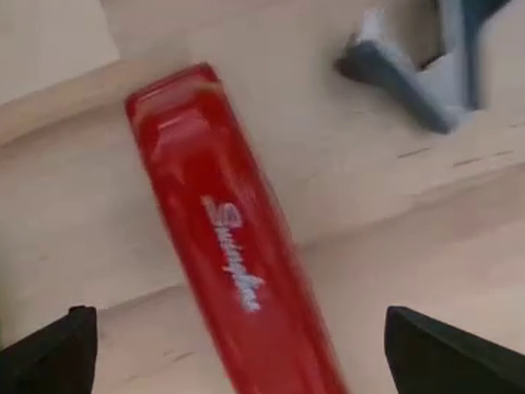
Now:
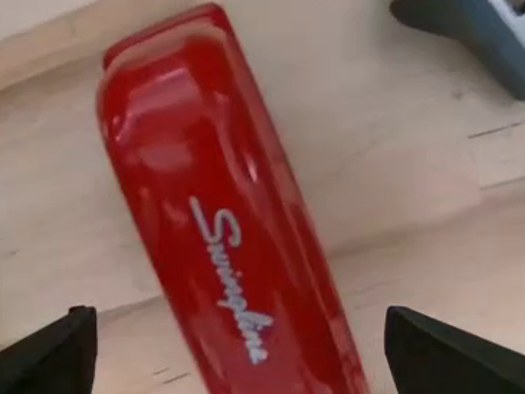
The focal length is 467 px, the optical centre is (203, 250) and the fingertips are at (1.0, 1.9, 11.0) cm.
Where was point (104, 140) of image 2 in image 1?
[140, 160]
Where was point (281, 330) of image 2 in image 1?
[271, 291]
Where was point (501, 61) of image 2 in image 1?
[414, 103]
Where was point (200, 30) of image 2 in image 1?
[204, 86]
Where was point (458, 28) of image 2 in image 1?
[382, 80]
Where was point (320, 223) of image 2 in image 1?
[292, 225]
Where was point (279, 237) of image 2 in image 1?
[264, 224]
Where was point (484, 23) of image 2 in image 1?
[399, 77]
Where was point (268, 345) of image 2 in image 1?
[260, 300]
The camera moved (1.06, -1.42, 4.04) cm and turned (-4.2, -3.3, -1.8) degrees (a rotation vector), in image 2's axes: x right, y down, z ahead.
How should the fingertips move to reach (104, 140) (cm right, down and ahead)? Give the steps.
Match in image 1: (140, 160)
Lens distortion: small
Without the rotation = (140, 160) rotated by (4.2, 3.3, 1.8) degrees = (170, 123)
Shift in x = 170 − 104 = 66 px
Pixels from centre = 170 − 203 = -33 px
Depth = (focal length × move right − pixels from centre × move ahead) / shift = (467 × 1.06 − (-33) × 4.04) / 66 = (495.02 − (-133.32)) / 66 = 628.34 / 66 = 9.5 cm
Right of the camera = (x − centre x) × depth / focal length = (104 − 203) × 9.5 / 467 = -2.0 cm
Down from the camera = (y − centre y) × depth / focal length = (140 − 250) × 9.5 / 467 = -2.2 cm
From the fingertips = (right, down, depth) − fingertips = (-2.0, -2.2, 9.5) − (1.0, 1.9, 11.0) = (-3.0, -4.1, -1.5) cm
Between the fingers? no
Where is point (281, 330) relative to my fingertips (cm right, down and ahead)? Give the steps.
Match in image 1: (271, 291)
Lens distortion: small
Without the rotation = (271, 291) rotated by (4.2, 3.3, 1.8) degrees = (298, 259)
Shift in y = 259 − 330 = -71 px
Pixels from centre = 259 − 250 = 9 px
Depth = (focal length × move down − pixels from centre × move ahead) / shift = (467 × (-1.42) − 9 × 4.04) / (-71) = (-663.14 − 36.36) / (-71) = -699.5 / (-71) = 9.9 cm
Right of the camera = (x − centre x) × depth / focal length = (281 − 203) × 9.9 / 467 = 1.7 cm
Down from the camera = (y − centre y) × depth / focal length = (330 − 250) × 9.9 / 467 = 1.7 cm
From the fingertips = (right, down, depth) − fingertips = (1.7, 1.7, 9.9) − (1.0, 1.9, 11.0) = (0.7, -0.2, -1.1) cm
Between the fingers? yes
